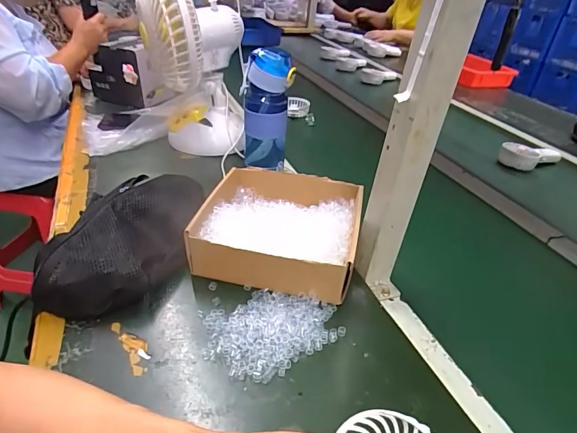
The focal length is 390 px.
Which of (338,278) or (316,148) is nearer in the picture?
(338,278)

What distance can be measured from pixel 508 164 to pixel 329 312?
74.5 centimetres

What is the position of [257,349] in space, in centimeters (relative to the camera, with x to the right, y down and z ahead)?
(-3.4, 14.4, 41.7)

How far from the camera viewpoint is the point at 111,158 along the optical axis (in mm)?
774

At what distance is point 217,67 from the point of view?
79.4cm

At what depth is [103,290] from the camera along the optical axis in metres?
0.433

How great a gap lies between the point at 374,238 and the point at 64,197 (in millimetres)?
510

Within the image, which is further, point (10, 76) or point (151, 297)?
point (10, 76)

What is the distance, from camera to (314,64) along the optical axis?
1758 mm

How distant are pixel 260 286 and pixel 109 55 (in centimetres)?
80.5

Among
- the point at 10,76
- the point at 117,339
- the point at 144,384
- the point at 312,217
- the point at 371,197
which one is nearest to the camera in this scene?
the point at 144,384

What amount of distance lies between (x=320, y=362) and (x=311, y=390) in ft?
0.118

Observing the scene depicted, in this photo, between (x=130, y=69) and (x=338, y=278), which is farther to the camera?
(x=130, y=69)

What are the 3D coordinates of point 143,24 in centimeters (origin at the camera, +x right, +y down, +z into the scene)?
(-27.0, -35.5, 73.8)

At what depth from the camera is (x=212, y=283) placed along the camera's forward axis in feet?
1.646

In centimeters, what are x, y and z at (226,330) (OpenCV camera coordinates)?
(-7.1, 13.0, 43.7)

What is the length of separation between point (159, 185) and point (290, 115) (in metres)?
0.599

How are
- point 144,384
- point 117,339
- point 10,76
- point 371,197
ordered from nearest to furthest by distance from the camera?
point 144,384 < point 117,339 < point 371,197 < point 10,76

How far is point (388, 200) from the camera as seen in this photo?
48.6 cm

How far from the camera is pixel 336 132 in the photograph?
1.028 meters

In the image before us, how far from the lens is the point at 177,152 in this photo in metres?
0.820

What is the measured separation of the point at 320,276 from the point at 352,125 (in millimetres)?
671

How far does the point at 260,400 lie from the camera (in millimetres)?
383
